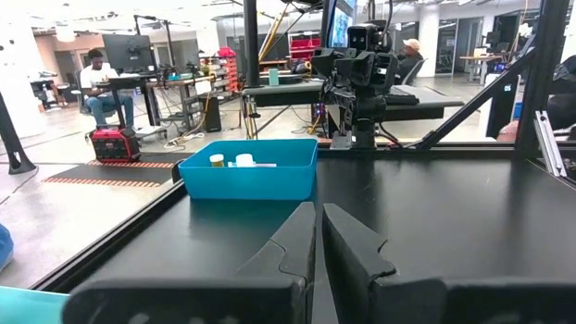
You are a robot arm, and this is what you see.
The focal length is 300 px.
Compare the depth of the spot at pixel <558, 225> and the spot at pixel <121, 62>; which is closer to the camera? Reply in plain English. Of the spot at pixel <558, 225> and the spot at pixel <121, 62>, the shallower in depth is the spot at pixel <558, 225>.
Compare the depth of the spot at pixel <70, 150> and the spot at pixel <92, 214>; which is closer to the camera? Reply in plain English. Of the spot at pixel <70, 150> and the spot at pixel <92, 214>, the shallower in depth is the spot at pixel <92, 214>.
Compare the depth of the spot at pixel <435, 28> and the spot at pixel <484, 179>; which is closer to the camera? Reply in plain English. Of the spot at pixel <435, 28> and the spot at pixel <484, 179>, the shallower in depth is the spot at pixel <484, 179>.
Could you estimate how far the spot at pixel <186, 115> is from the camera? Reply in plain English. Along the camera's viewing axis, the spot at pixel <186, 115> is 3.51 m out.
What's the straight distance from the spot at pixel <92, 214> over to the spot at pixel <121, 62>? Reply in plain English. The direct distance between the spot at pixel <92, 214> and the spot at pixel <121, 62> works out to 1.65 m.
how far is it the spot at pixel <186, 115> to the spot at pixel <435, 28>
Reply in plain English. Straight-line distance, the spot at pixel <186, 115> to the spot at pixel <435, 28>: 2.94 m.
